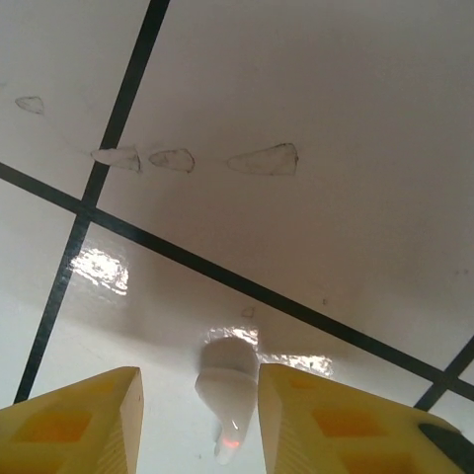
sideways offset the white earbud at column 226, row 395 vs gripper 0.3 inches to the right
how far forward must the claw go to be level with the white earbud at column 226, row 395 about 0.4 inches
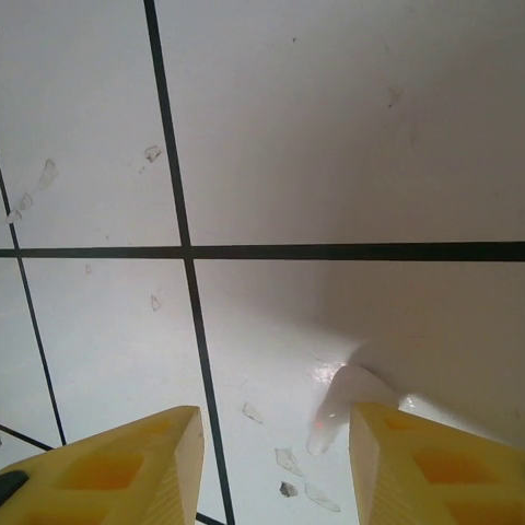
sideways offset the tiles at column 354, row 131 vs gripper 0.7 inches to the right
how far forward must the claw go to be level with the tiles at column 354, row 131 about 1.1 inches
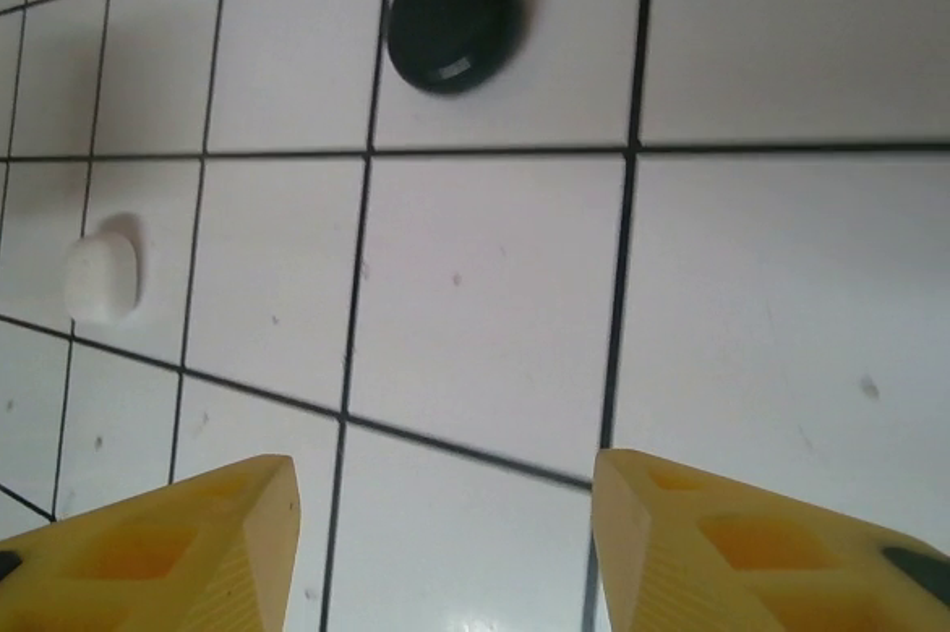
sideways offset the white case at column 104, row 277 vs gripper 6.5 inches to the left
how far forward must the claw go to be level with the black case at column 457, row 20 about 5.8 inches
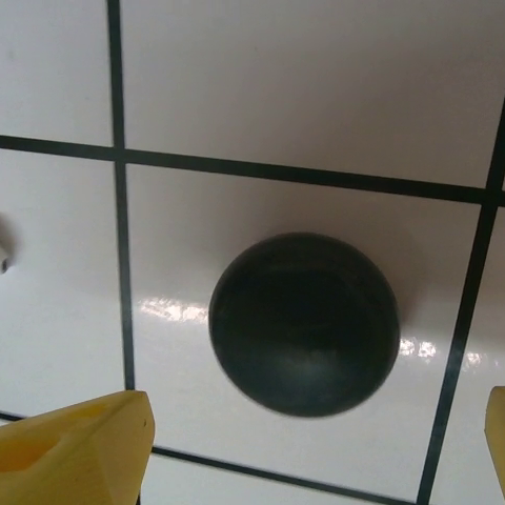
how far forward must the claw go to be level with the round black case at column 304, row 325 about 0.6 inches
